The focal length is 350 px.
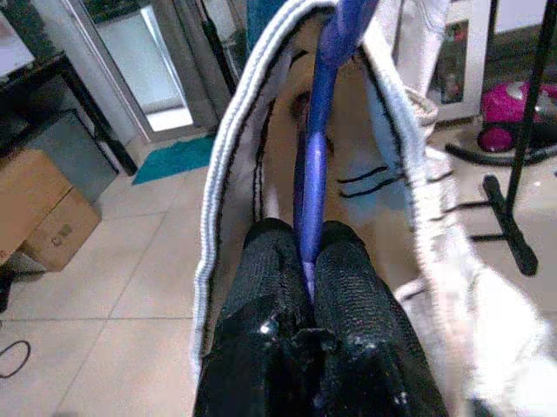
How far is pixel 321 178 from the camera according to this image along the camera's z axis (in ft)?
0.273

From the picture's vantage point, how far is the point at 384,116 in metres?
0.080

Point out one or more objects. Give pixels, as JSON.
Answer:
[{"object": "purple hanger", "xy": [315, 156]}]

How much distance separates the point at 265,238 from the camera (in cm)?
8.2

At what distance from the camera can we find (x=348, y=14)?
0.064 meters

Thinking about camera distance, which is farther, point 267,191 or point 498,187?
point 498,187

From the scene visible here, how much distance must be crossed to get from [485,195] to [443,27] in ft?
2.009

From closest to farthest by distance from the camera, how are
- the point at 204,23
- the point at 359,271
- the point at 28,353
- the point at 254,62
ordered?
1. the point at 359,271
2. the point at 254,62
3. the point at 204,23
4. the point at 28,353

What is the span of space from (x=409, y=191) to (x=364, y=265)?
0.083ft

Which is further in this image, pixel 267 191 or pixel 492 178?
pixel 492 178

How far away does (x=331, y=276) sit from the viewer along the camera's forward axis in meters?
0.064

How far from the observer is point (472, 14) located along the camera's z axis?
1042mm

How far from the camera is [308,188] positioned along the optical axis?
0.258 feet

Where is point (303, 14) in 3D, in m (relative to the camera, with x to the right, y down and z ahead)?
(0.005, -0.038, 0.069)

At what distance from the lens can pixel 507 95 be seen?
1075 millimetres

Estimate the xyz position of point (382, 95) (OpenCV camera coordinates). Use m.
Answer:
(0.023, -0.025, 0.078)

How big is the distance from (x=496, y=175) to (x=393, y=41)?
2.145ft

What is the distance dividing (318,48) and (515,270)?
38.85 inches
